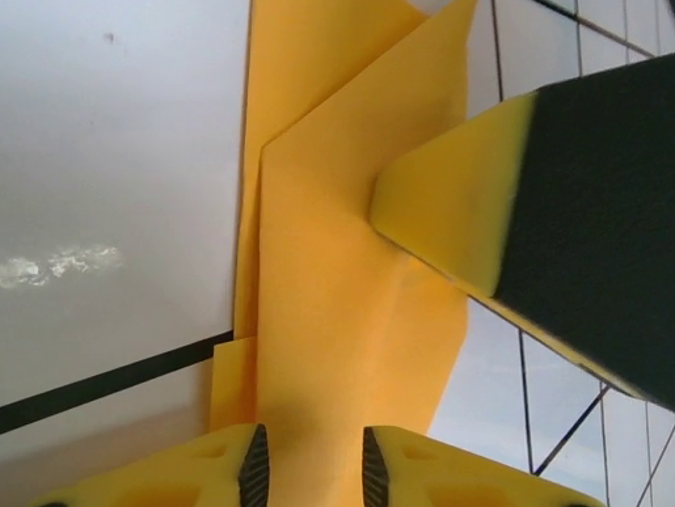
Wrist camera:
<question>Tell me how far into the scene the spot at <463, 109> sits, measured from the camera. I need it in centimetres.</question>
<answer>17.5</answer>
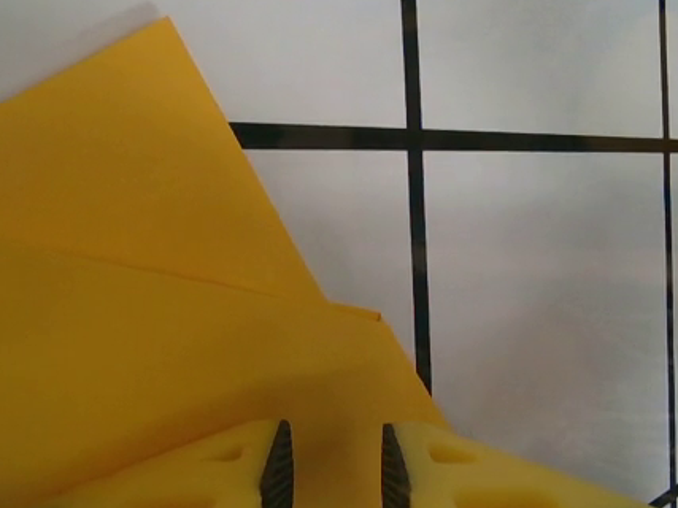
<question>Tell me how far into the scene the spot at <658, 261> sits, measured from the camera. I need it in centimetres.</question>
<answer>17.5</answer>
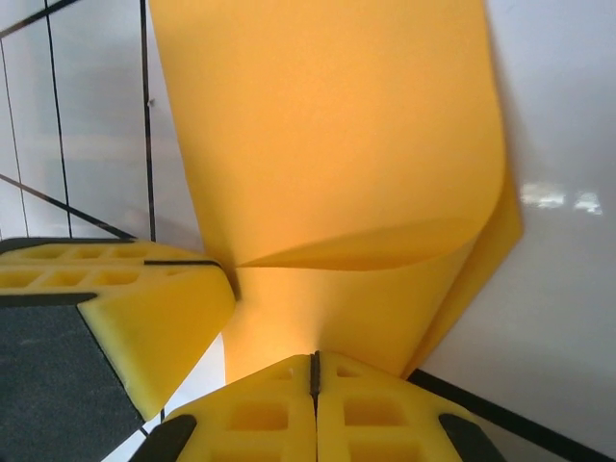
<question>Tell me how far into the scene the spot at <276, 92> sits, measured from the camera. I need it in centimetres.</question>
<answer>9.3</answer>
